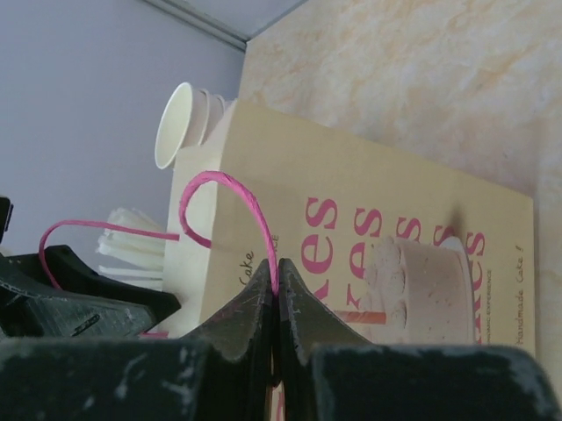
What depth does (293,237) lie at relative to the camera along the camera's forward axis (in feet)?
0.668

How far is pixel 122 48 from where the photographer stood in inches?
30.10

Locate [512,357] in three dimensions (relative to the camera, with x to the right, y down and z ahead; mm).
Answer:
(20, 13, 33)

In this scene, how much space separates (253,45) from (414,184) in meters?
0.702

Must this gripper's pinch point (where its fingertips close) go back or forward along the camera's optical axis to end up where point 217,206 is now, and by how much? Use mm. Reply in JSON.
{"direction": "forward", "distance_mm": 54}

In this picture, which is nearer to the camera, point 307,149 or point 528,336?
point 307,149

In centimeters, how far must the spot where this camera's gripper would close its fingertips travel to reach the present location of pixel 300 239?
5.9

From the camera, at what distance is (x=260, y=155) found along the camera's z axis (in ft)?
0.657

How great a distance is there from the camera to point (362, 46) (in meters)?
0.544

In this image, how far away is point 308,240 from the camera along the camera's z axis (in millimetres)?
208

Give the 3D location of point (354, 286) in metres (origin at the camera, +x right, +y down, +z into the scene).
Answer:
(0.042, 0.044, 0.219)

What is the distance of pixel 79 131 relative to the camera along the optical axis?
0.721m

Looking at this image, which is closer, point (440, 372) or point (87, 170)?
point (440, 372)

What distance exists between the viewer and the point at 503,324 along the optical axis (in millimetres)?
277

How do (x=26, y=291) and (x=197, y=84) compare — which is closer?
(x=26, y=291)

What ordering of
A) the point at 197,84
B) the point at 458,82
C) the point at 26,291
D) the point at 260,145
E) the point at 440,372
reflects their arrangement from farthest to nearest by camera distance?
the point at 197,84, the point at 458,82, the point at 26,291, the point at 260,145, the point at 440,372

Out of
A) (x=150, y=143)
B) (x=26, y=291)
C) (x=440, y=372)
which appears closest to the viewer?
(x=440, y=372)

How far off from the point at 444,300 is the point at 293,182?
0.125 meters

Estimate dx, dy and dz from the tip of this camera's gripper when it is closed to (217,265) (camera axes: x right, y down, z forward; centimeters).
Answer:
(-3.2, 0.7, 5.1)

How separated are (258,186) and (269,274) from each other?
0.083m

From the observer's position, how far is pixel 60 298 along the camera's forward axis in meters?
0.243

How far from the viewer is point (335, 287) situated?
21.3 cm

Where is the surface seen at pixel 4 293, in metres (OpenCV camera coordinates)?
(-0.180, 0.054, 0.247)

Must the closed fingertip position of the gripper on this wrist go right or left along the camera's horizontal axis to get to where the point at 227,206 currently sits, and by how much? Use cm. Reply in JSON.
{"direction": "left", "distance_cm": 2.7}

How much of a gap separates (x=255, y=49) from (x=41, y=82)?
418 millimetres

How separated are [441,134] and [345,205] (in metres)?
0.247

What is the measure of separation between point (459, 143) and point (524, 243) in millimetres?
133
